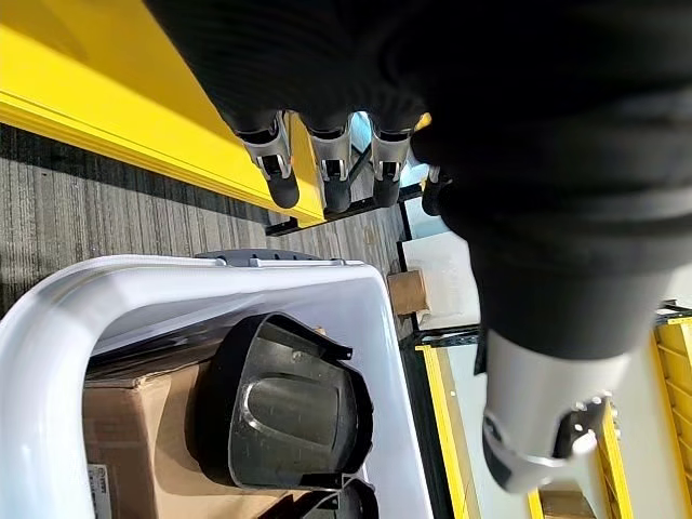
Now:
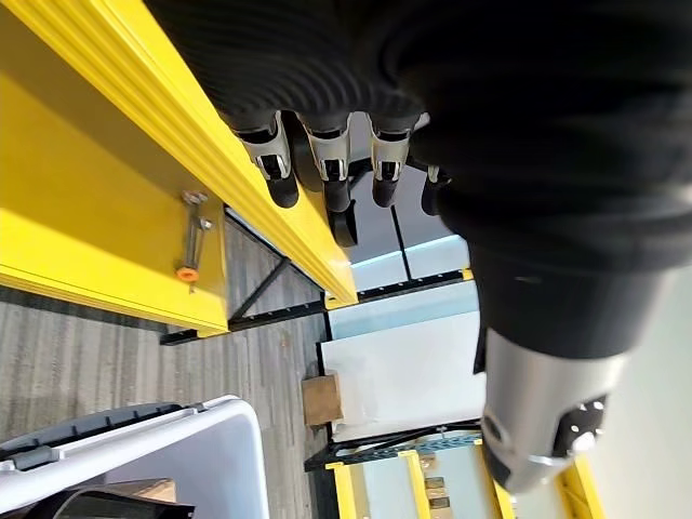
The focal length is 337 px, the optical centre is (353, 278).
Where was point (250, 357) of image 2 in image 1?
[341, 250]
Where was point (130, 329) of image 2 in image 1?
[240, 219]
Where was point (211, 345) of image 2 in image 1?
[307, 238]
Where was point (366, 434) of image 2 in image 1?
[451, 323]
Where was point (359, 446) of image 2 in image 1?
[443, 334]
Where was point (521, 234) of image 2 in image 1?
on the gripper
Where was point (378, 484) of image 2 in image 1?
[462, 367]
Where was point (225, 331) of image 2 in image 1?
[321, 220]
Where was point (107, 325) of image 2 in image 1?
[221, 215]
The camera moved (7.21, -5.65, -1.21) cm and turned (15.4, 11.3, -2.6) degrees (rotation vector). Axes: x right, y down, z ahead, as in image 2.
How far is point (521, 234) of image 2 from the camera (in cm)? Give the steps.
Same point in image 1: it moves with the camera, so can't triangulate
Depth by eye ≈ 5.4 cm
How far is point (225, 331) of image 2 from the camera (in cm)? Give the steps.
Same point in image 1: (321, 220)
Lens distortion: small
Without the rotation = (321, 220) rotated by (-15.4, -11.3, 2.6) degrees = (253, 308)
Shift in x = 253 - 225 = 28 px
Pixels from centre = 253 - 353 = -100 px
Depth = (focal length × move right - pixels from centre × move ahead) / shift = (337 × 7.21 - (-100) × (-1.21)) / 28 = (2429.77 - 121) / 28 = 2308.77 / 28 = 82.5 cm
